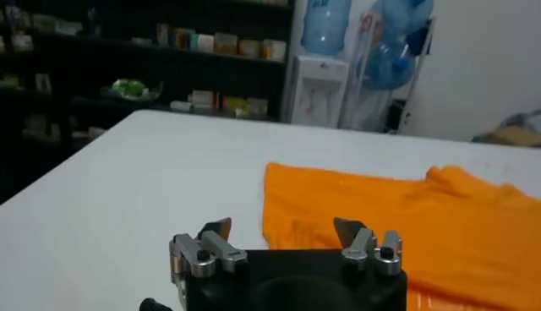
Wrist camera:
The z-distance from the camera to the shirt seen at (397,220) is 41 cm.
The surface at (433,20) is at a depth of 151 cm.
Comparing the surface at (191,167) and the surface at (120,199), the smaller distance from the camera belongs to the surface at (120,199).
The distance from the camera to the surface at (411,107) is 206 cm.
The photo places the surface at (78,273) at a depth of 27 cm.
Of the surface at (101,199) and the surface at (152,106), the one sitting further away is the surface at (152,106).
